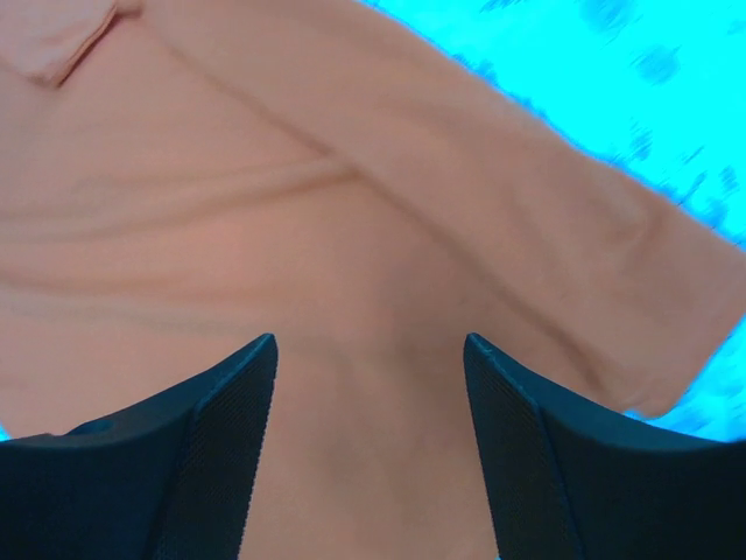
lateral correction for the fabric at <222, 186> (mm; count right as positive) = -89
